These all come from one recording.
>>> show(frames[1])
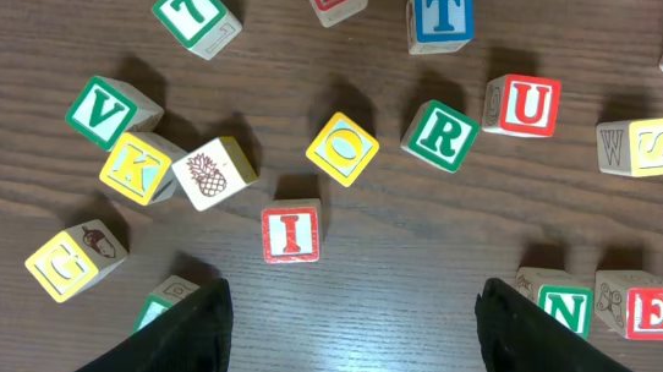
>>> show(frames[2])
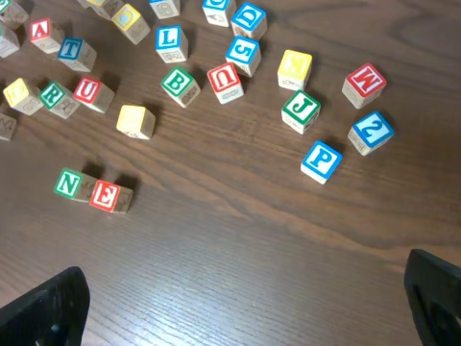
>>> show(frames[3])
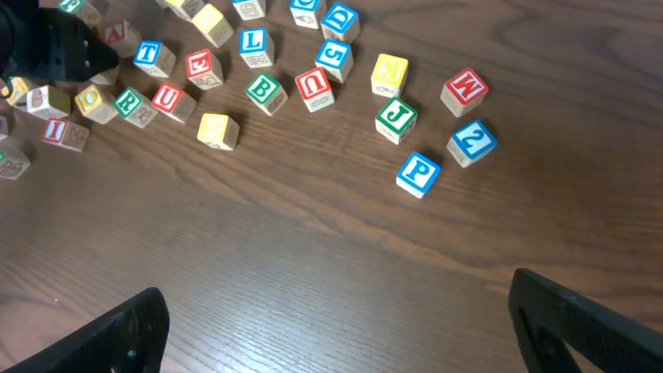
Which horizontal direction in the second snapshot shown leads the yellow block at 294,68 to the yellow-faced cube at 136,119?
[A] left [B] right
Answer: A
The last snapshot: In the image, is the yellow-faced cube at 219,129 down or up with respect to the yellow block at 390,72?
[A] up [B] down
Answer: B
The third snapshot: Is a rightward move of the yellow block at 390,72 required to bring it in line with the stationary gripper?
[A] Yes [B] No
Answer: B
